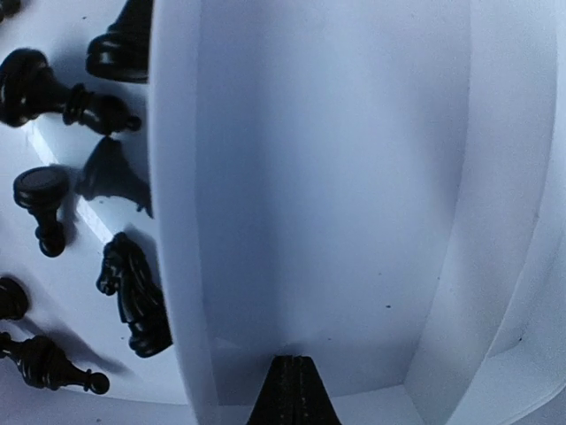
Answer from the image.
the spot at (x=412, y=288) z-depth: 9.1cm
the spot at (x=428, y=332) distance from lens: 9.6cm
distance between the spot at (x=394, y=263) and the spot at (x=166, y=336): 7.6cm
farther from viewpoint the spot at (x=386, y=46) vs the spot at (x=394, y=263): The spot at (x=394, y=263)
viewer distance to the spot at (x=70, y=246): 7.9cm
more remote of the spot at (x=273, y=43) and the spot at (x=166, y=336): The spot at (x=166, y=336)
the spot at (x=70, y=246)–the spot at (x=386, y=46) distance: 10.9cm
